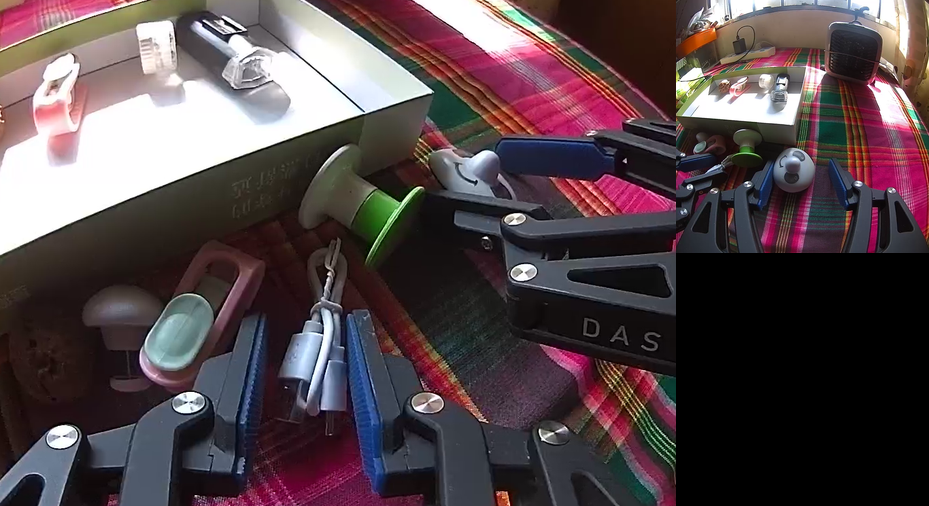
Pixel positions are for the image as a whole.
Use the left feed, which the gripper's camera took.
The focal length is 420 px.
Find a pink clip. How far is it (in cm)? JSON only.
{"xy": [58, 102], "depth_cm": 16.2}
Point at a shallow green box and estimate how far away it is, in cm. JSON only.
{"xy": [144, 224], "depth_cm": 12.0}
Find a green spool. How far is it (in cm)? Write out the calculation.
Position in the image: (361, 211)
Endpoints: (315, 177), (400, 232)
Span in the image = √((400 − 315)² + (232 − 177)²) = 101 px
Physical span ≈ 3.2 cm
Depth = focal length × physical span / span in the image = 420 × 3.2 / 101 = 13.3 cm
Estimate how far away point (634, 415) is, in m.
0.110
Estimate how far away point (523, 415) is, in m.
0.113
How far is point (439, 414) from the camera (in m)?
0.073
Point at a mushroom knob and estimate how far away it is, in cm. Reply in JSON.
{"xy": [119, 313], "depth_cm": 10.4}
